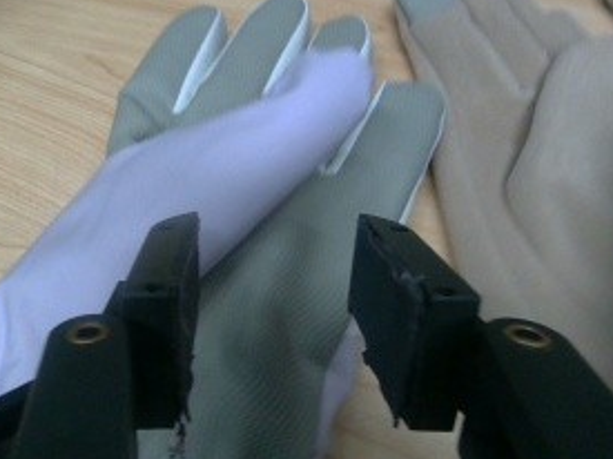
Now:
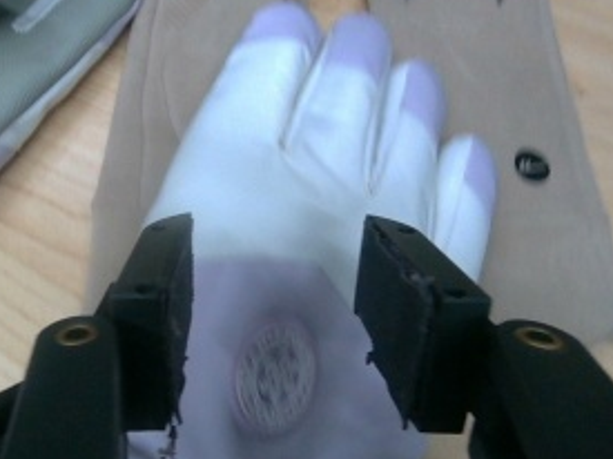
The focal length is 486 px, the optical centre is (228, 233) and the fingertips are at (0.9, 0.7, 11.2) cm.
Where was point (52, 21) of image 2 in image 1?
[366, 155]
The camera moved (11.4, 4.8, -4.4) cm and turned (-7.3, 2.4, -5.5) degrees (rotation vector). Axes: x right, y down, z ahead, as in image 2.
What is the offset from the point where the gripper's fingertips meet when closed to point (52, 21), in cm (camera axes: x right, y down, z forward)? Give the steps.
In image 1: (366, 155)
Lens distortion: small
With the camera's turn undone = (366, 155) rotated by (7.3, -2.4, 5.5) degrees = (358, 104)
Parallax in x = 358 - 52 = 306 px
Pixels from centre = 358 - 228 = 130 px
Depth = (focal length * move right - pixels from centre * move ahead) / parallax = (486 * 11.4 - 130 * (-4.4)) / 306 = (5540.4 - (-572)) / 306 = 6112.4 / 306 = 20.0 cm
Right of the camera = (x - centre x) * depth / focal length = (52 - 228) * 20.0 / 486 = -7.2 cm
Down from the camera = (y - centre y) * depth / focal length = (21 - 233) * 20.0 / 486 = -8.7 cm
Offset = (right, down, depth) - fingertips = (-7.2, -8.7, 20.0) - (0.9, 0.7, 11.2) = (-8.1, -9.4, 8.8) cm
Between the fingers? no
